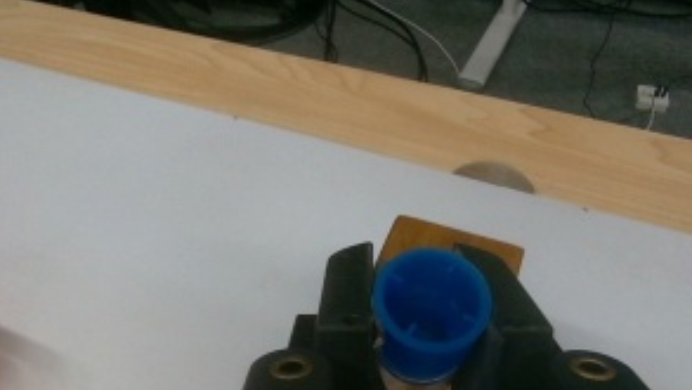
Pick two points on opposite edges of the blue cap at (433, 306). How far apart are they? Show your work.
Real span ≈ 2.2 cm
Endpoints: (433, 249), (433, 381)
Span in the image = 381 − 249 = 132 px
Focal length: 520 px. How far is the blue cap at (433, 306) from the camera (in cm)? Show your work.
Distance from the camera = focal length × real span ÷ span in the image = 520 × 2.2 ÷ 132 = 8.7 cm
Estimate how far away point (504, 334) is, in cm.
7.4
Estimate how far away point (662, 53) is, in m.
1.381
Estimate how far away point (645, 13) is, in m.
1.502
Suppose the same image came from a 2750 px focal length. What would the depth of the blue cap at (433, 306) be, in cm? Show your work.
Distance from the camera = focal length × real span ÷ span in the image = 2750 × 2.2 ÷ 132 = 45.8 cm
